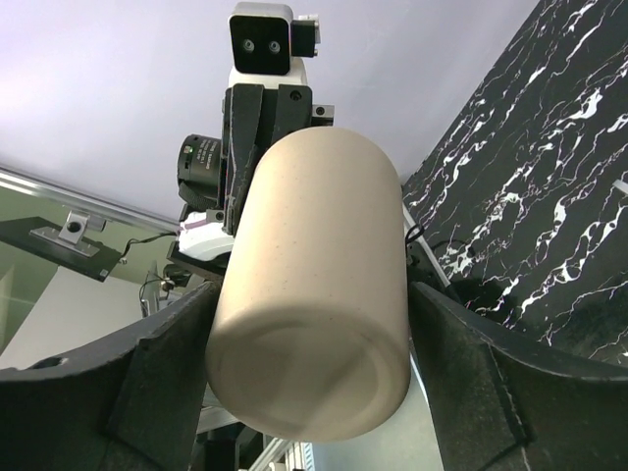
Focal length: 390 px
Of the two, point <148, 29> and point <540, 438>, the one nearest the camera is point <540, 438>.
The depth gap between point <502, 260> and the farther point <187, 120> is 199 millimeters.
The camera is separated from point <128, 276> by 2672 millimeters.
Looking through the camera, point <114, 113> is about 691 millimeters away.
The straight-line distance between point <111, 308> and point <128, 276> is 282 millimeters.
The range from the camera to point <111, 308> is 2463 millimeters.
The 3D distance between point <540, 438> and point <148, 29> comes to 742 millimeters.
